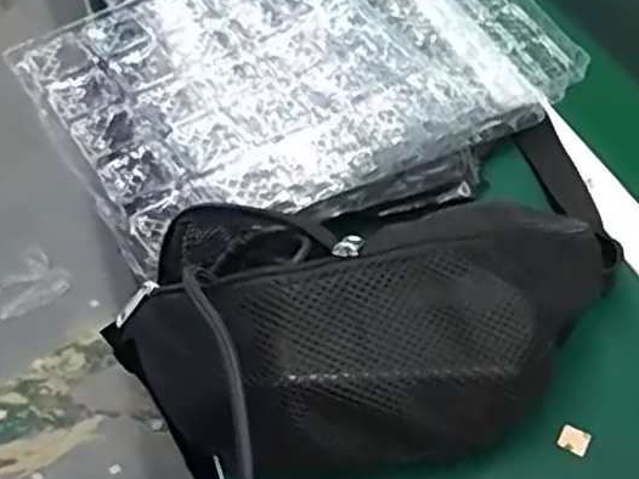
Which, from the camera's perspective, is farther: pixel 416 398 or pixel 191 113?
pixel 191 113

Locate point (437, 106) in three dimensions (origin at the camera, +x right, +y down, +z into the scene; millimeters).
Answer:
(89, -97, 549)

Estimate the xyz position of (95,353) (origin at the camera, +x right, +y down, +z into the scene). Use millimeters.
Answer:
(-391, 205, 1340)

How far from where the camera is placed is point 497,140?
563 millimetres

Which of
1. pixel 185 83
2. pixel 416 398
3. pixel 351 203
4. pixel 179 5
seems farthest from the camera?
pixel 179 5

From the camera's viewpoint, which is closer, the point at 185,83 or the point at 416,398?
the point at 416,398

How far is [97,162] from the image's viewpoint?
1.728 feet

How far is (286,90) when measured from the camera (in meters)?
0.561

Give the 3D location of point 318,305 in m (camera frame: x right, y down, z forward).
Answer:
(0.001, 0.033, 0.356)

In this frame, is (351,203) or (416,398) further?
(351,203)

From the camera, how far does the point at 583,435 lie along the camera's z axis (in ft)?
1.309

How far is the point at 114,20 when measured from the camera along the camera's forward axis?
640mm

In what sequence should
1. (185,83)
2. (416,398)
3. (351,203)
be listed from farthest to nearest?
(185,83), (351,203), (416,398)

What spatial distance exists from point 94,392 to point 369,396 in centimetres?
104.9

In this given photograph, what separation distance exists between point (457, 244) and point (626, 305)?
5.78 inches

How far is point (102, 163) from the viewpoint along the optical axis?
0.527 metres

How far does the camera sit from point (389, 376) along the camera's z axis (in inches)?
14.01

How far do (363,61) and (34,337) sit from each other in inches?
42.91

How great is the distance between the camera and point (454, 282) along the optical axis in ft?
1.212

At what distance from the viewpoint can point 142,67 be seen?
59.8 cm

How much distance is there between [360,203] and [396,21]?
18.6cm

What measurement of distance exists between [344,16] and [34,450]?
0.928 m

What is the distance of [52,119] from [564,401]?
0.415 metres
